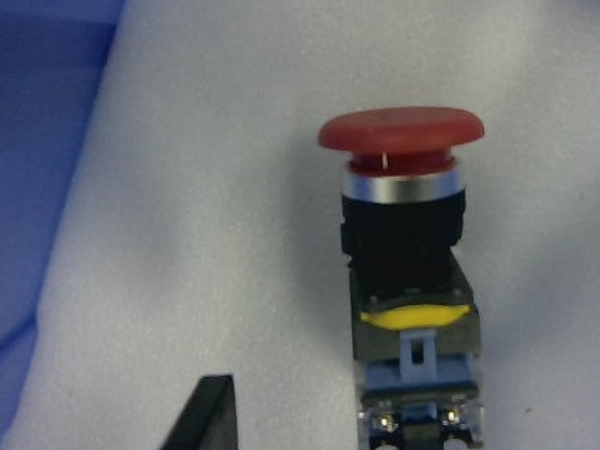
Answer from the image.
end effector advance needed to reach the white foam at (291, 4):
18 mm
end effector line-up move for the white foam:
35 mm left, 95 mm up
